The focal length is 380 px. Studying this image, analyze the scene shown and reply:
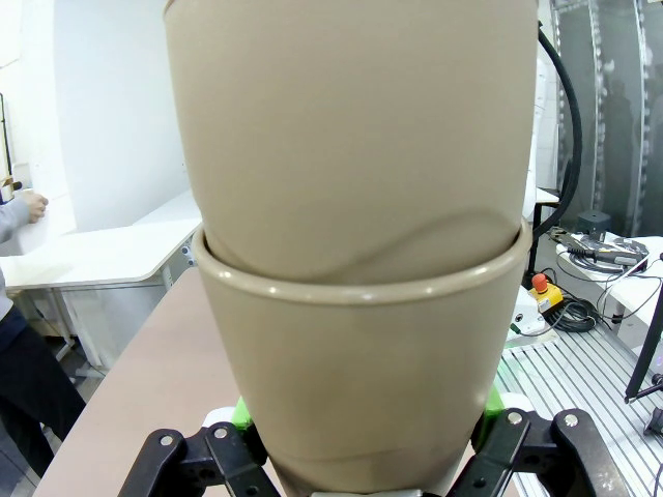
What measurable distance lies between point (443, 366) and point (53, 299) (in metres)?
2.717

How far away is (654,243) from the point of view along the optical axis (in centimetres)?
101.6

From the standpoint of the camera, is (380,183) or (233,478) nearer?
(380,183)

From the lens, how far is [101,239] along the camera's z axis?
138.1cm

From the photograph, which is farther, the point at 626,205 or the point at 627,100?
the point at 626,205

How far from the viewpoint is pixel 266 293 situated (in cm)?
6.7

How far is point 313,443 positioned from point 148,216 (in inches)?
92.26

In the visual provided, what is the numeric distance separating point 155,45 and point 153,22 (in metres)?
0.204

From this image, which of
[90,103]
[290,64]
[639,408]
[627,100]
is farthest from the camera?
[627,100]

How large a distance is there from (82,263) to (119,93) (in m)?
1.453

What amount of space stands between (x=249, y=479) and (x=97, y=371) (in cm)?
237.7

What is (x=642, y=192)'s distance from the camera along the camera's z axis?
2.421 meters

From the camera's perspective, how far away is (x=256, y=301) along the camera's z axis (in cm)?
6.9

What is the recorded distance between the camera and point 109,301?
1828 millimetres

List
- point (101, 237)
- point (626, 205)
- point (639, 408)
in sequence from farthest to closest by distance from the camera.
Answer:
point (626, 205) → point (101, 237) → point (639, 408)

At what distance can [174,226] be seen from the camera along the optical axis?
1459 mm

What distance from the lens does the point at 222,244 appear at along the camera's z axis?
7.3cm

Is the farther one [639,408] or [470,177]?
[639,408]

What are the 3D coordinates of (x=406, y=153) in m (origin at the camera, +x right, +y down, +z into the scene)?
(0.011, -0.016, 0.057)

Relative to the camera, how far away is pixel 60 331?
2043 mm

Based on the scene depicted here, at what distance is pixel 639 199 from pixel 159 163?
158.66 inches

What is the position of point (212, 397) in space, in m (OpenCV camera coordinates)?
(-0.183, 0.213, 0.521)

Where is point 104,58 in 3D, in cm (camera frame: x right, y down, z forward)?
(-138.6, -118.9, 174.0)
